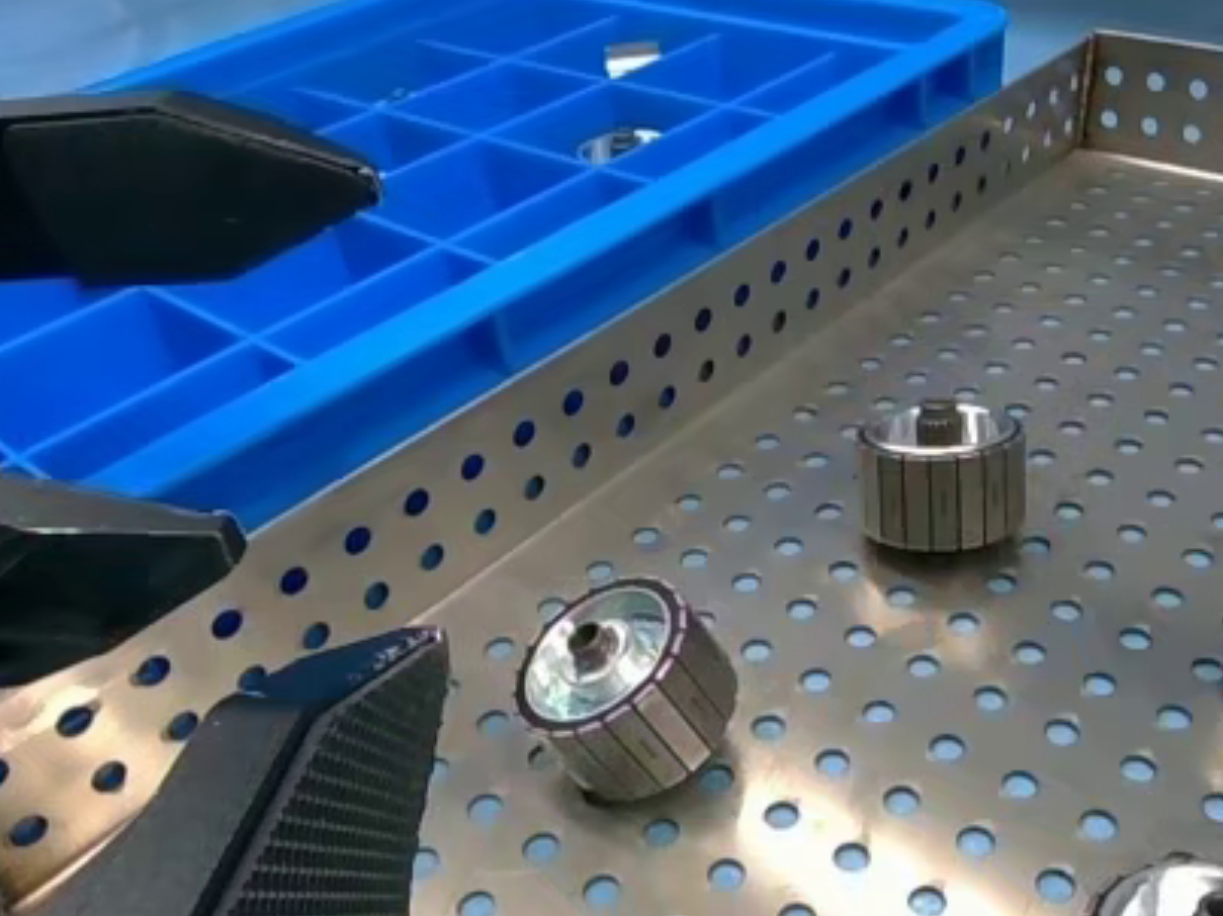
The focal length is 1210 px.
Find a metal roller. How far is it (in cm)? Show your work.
Pixel: (626, 687)
Edge pixels: (567, 611), (693, 771)
Size in the image = sqrt((693 - 567)**2 + (771 - 611)**2) = 204 px
True size ~ 3.9 cm
Distance from the camera = focal length * true size / size in the image = 1210 * 3.9 / 204 = 23.1 cm
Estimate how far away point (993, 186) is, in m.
0.422
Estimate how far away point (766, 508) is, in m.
0.307
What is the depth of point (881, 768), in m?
0.239
